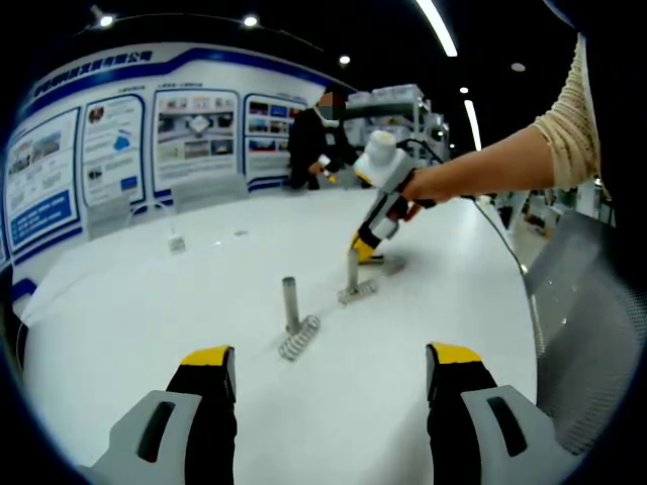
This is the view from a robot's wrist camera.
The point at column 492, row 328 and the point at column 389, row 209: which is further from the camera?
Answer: The point at column 389, row 209, I'd say.
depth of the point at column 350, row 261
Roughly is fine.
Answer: Somewhere near 250 mm.
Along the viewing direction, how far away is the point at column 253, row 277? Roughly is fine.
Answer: 302 mm or so.
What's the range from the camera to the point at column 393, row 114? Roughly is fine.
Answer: Around 2400 mm.
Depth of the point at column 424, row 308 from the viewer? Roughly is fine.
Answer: Estimated at 230 mm.
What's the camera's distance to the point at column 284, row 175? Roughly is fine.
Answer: I'd say 2553 mm.
